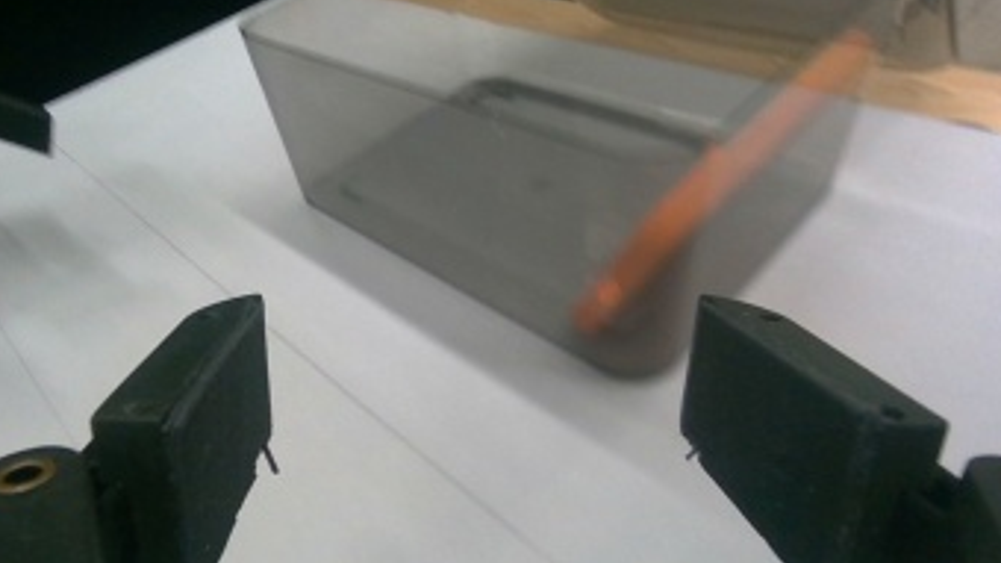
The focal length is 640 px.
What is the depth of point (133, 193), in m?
0.40
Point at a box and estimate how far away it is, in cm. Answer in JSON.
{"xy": [519, 134], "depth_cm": 19.3}
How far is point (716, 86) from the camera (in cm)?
36.8
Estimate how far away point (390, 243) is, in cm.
31.3
